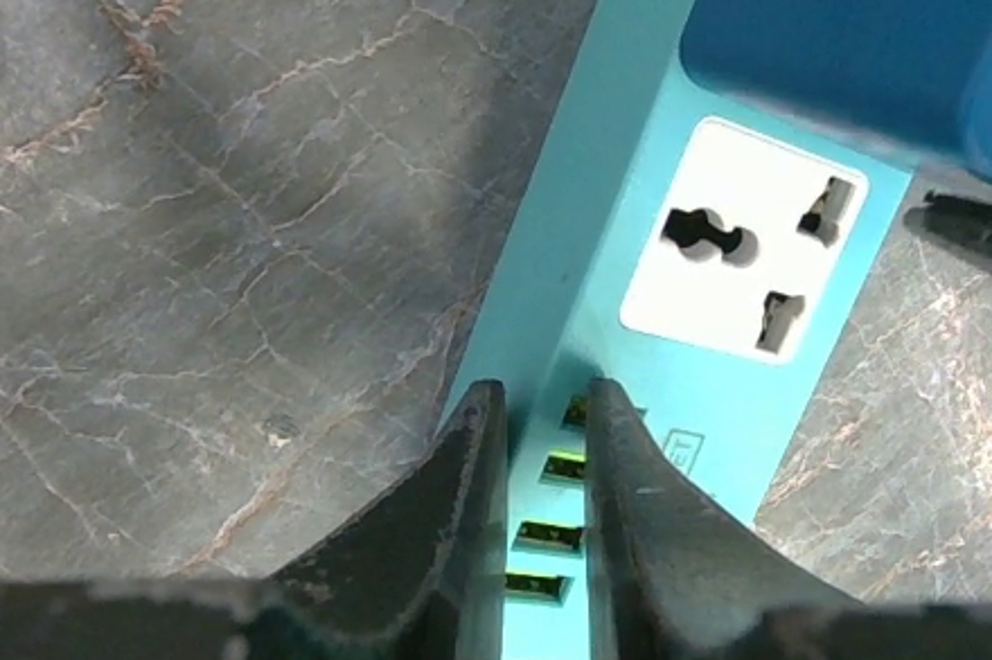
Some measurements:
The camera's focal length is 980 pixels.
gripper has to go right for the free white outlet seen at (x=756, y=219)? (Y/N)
Y
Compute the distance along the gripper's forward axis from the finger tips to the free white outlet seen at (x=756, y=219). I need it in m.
0.020 m
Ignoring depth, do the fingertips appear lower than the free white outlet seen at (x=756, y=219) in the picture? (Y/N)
Y
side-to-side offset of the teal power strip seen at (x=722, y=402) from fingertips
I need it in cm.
right by 2.9 cm
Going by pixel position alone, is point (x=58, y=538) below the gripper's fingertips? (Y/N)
Y
